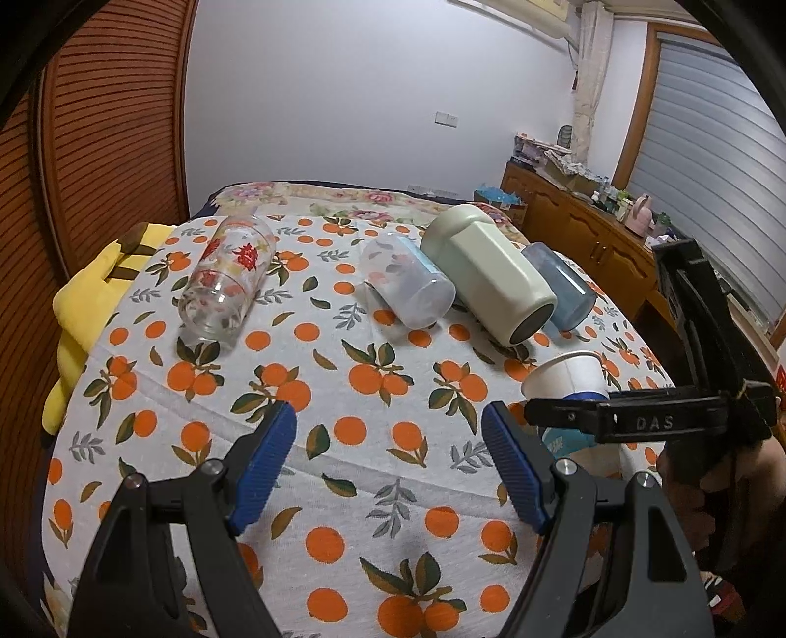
Grasp planning: width of the frosted plastic cup at (408, 280)?
52 mm
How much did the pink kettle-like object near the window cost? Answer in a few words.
Can't tell from the photo.
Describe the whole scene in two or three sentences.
Several cups and bottle-like containers lie or stand on a surface covered with a white cloth printed with orange fruit and leaves. Black gripper jaws with blue pads reach in from the bottom, and another black gripper device held by a hand is at the right. Behind them are a pale wall, wooden furniture and a window with a closed blind.
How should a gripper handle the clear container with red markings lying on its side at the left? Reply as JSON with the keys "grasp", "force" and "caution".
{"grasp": "close the jaws across the sides of its body", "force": "gentle", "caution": "it may roll, and it could be breakable"}
